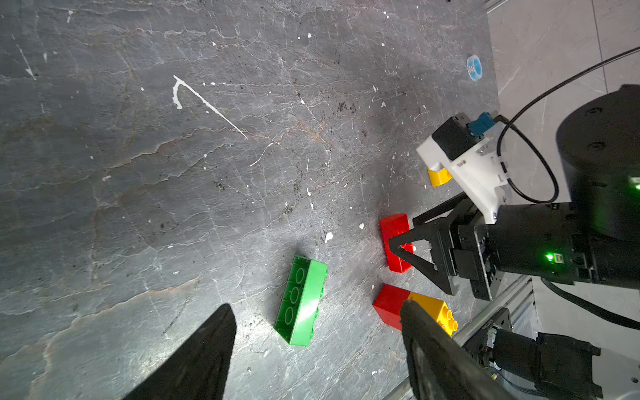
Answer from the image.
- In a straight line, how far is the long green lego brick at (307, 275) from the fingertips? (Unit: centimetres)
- Approximately 9.8 cm.
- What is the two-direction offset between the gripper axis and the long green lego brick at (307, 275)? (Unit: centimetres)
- 1.0 cm left, 5.8 cm down.
